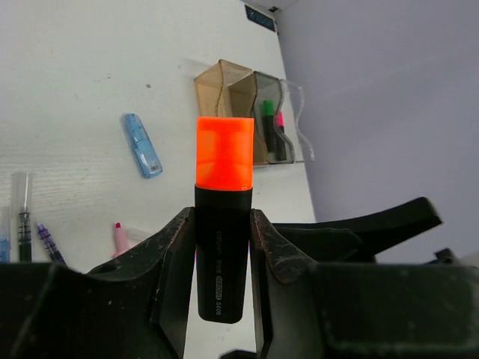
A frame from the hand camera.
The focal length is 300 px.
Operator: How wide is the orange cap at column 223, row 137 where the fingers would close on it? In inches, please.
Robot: My estimate is 1.0 inches.
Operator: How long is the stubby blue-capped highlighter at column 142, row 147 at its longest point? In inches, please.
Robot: About 3.3 inches, I think.
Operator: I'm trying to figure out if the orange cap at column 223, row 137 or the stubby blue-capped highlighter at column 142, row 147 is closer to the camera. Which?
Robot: It looks like the orange cap is nearer.
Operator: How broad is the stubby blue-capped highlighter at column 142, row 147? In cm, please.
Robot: Close to 2.5 centimeters.
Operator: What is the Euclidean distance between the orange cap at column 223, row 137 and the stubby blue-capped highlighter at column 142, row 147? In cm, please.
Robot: About 26.8 centimeters.
